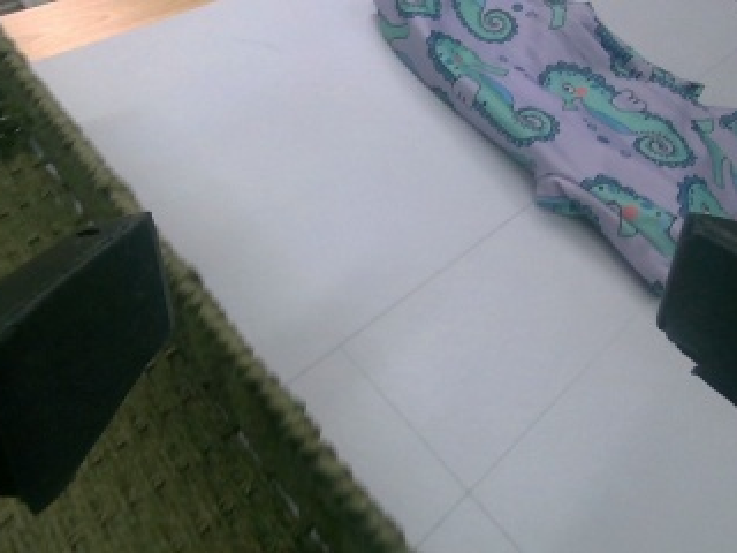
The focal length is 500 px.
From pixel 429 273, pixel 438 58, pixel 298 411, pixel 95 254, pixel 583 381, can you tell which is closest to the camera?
pixel 95 254

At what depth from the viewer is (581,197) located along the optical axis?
0.959ft

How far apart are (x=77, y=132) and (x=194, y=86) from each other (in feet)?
0.700

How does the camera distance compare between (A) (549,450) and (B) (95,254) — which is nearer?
(B) (95,254)

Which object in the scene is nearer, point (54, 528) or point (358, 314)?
point (54, 528)

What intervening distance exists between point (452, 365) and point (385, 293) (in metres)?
0.052

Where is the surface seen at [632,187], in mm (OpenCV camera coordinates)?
(158, -53, 294)

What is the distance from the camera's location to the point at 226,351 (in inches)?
4.90

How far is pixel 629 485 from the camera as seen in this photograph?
0.754 feet

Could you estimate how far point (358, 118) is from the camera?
0.347m

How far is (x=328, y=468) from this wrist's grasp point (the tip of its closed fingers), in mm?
50

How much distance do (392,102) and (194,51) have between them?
152 mm

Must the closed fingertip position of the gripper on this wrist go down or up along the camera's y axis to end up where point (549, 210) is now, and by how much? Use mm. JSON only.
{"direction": "up", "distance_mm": 38}

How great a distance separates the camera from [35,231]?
27.2 centimetres

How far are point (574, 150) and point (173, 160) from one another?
247 mm

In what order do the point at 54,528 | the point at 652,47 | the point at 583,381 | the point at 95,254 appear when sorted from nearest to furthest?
1. the point at 95,254
2. the point at 54,528
3. the point at 583,381
4. the point at 652,47

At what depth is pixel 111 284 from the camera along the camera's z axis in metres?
0.074

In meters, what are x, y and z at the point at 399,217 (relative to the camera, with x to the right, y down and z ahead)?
(0.019, -0.035, 0.302)

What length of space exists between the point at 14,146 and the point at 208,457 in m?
0.227

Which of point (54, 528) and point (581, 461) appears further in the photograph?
point (581, 461)

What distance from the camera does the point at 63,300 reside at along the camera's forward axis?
6.5 centimetres

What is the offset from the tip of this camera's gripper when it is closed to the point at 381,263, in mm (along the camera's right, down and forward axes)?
(0, -3, 175)

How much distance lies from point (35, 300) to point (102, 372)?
1.6cm

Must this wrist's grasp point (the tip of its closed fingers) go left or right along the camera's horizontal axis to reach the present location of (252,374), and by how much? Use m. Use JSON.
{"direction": "left", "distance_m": 0.035}

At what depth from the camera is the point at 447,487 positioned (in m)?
0.222

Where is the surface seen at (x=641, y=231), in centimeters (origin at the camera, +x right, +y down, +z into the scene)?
(15.6, -2.6, 28.0)

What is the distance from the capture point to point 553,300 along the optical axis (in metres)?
0.281
